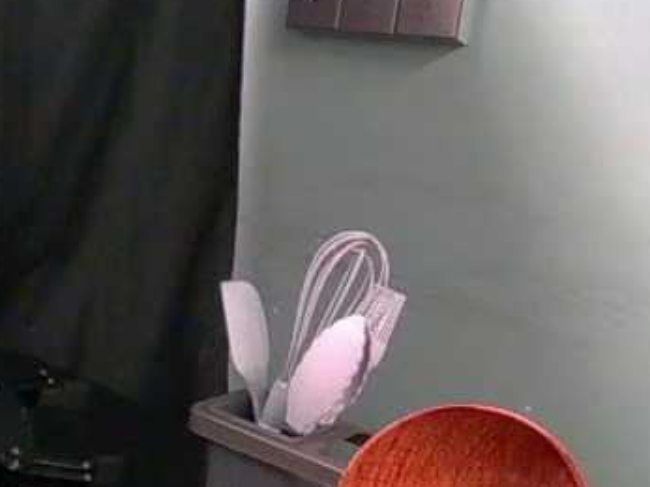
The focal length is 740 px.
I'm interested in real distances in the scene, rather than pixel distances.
### Find the distance between the point at (15,255) and the point at (452,353). Round it.
Roughly 57 centimeters

### What's the camera depth reading for the point at (100,79)? Round it.
Roughly 100 centimeters

### Depth estimate for the point at (377,205), please. Round it.
Roughly 102 centimeters

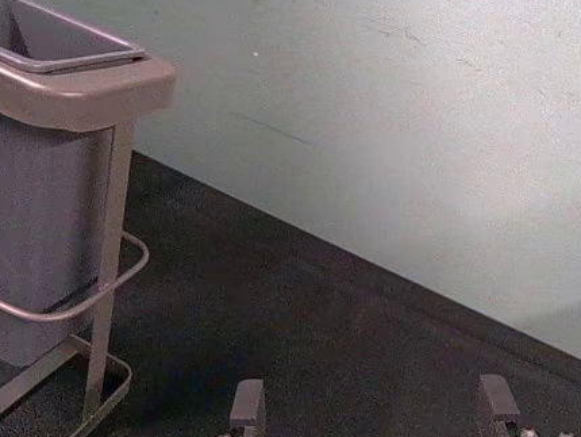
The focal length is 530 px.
### Find the distance between the point at (112,165) and the point at (149,169). Round it.
Roughly 29 centimeters

### What's the camera depth reading for the point at (276,69)? Round it.
Roughly 72 centimeters

### Depth estimate for the point at (112,165), please. Round it.
Roughly 18 centimeters

